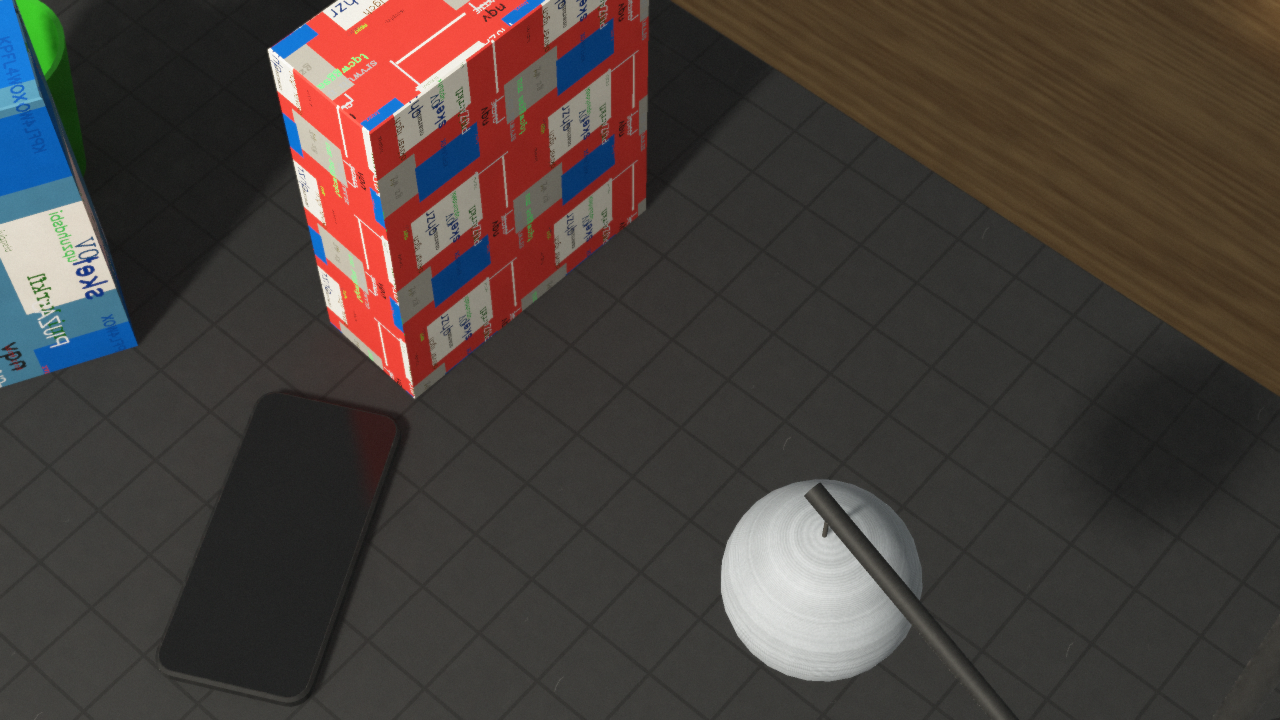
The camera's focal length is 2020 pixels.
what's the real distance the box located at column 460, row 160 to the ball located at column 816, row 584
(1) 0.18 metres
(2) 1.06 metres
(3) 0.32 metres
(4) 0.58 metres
3
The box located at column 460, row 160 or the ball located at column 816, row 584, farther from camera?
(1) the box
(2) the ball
1
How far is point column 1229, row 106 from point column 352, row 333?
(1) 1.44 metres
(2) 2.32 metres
1
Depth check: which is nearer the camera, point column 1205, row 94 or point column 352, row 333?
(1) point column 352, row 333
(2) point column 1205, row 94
1
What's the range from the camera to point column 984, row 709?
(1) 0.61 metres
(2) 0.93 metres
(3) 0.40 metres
1
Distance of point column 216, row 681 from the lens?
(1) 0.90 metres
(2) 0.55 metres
1
